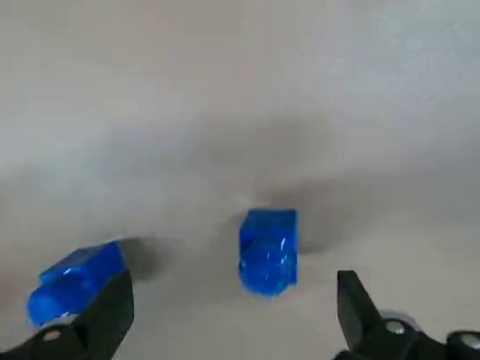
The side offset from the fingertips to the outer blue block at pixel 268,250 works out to 1.4 cm to the right.
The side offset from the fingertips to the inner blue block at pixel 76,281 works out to 9.6 cm to the left.
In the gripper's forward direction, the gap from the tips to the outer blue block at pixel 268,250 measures 2.4 cm.
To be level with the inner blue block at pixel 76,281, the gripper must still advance 4.2 cm.
